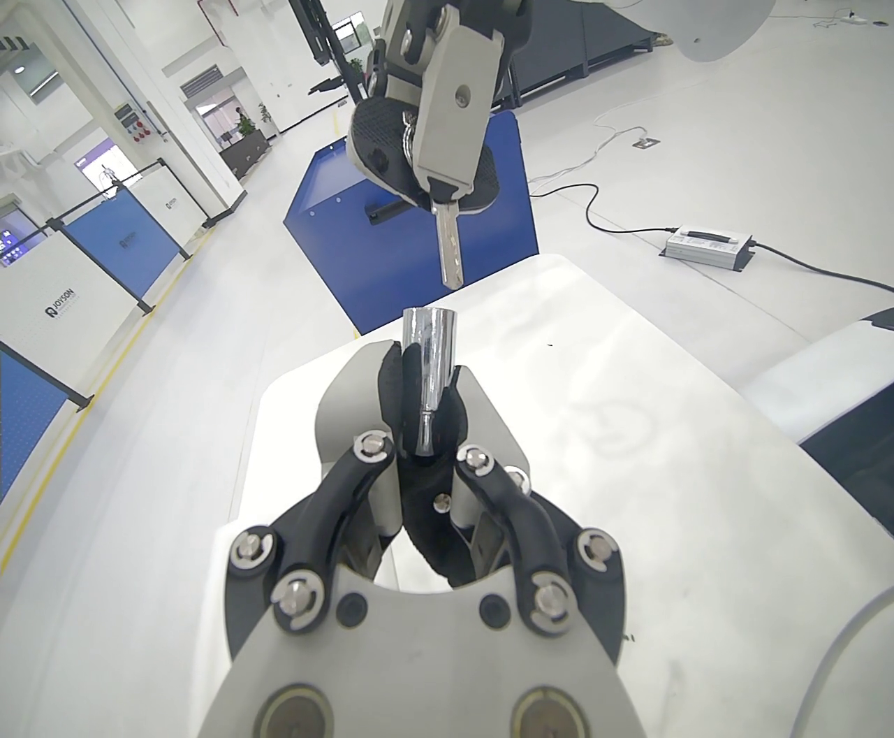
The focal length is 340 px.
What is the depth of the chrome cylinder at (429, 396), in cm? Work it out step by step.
Physical span ≈ 5.1 cm
Endpoints: (429, 307), (429, 456)
Span in pixels = 456 − 307 = 149 px
Distance = focal length × physical span / span in pixels = 340 × 5.1 / 149 = 11.6 cm
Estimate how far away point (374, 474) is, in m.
0.08
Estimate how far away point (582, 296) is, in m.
0.48
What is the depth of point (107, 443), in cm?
205.9
